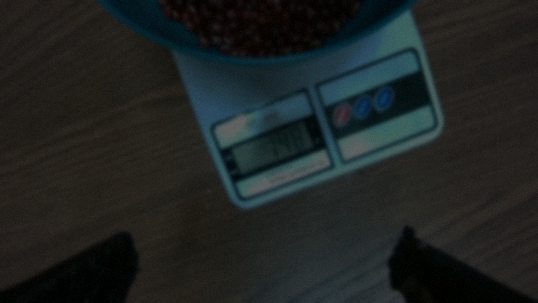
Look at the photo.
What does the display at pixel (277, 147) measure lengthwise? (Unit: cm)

5.1

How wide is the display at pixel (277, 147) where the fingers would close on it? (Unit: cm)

1.8

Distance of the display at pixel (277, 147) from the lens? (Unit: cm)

18.2

